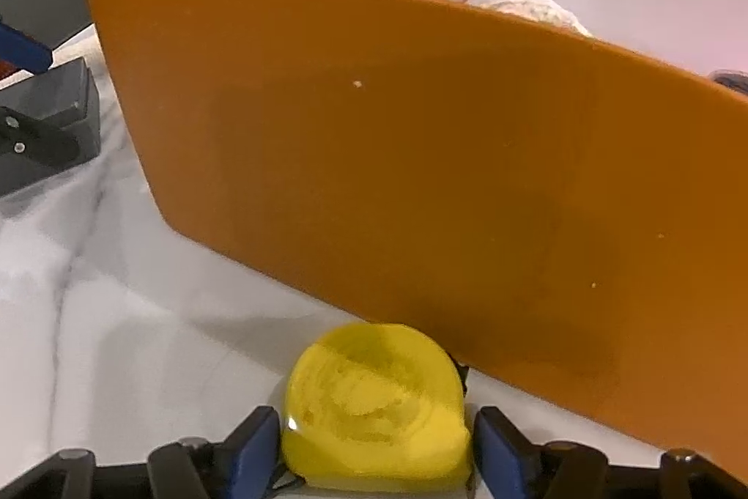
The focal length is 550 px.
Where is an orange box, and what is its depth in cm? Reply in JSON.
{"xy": [641, 247], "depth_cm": 10.9}
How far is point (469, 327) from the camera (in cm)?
16.1
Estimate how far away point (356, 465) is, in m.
0.126
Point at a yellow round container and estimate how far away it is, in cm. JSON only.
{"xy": [372, 396], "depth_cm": 13.5}
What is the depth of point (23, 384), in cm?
17.6
